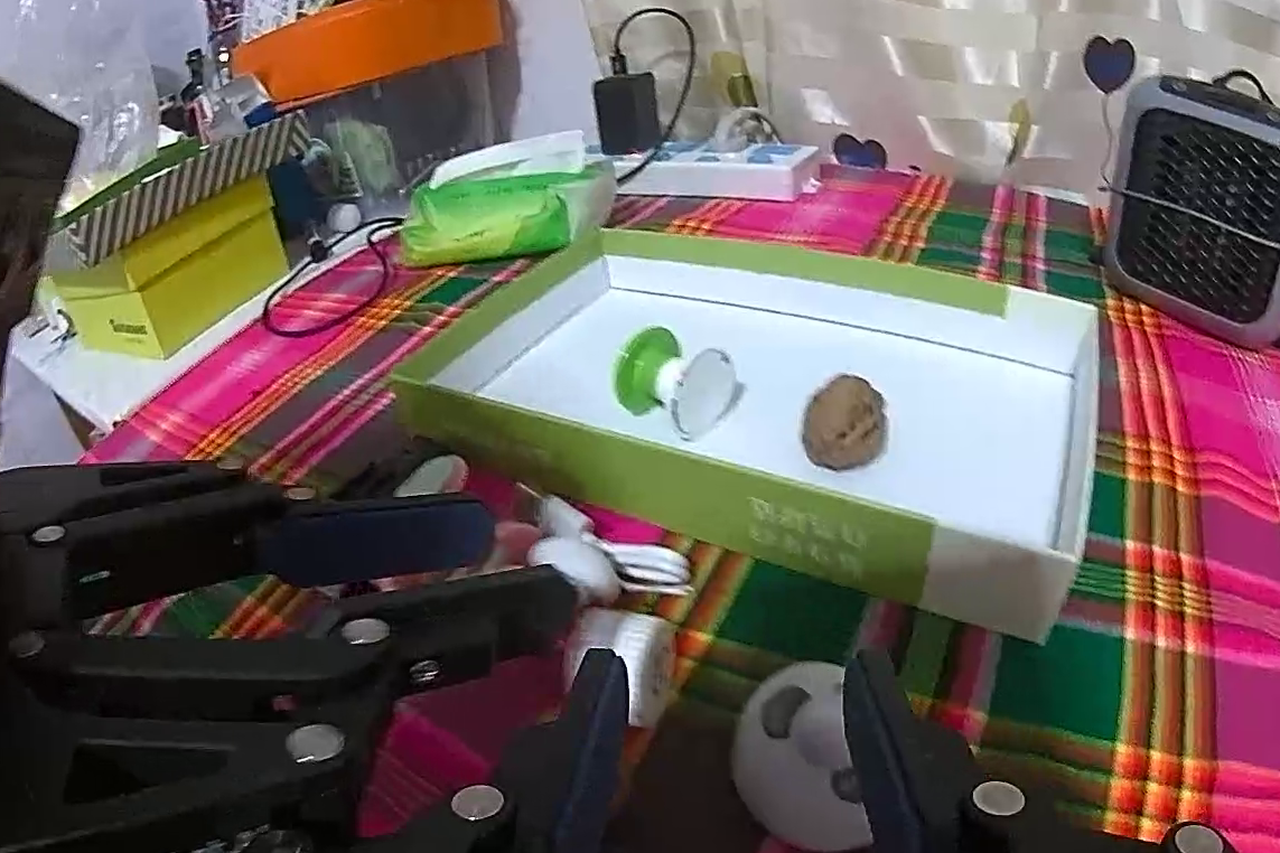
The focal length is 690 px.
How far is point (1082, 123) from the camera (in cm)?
40.8
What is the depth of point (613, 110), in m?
0.479
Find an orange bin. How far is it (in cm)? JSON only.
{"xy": [394, 30], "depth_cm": 42.8}
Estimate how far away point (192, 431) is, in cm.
29.6
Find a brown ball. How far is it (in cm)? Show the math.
Position in the image: (848, 419)
Edges: (844, 374), (844, 469)
Size in the image = 469 - 374 = 95 px
Physical size ≈ 3.1 cm
Depth = focal length * physical size / size in the image = 690 * 3.1 / 95 = 22.5 cm
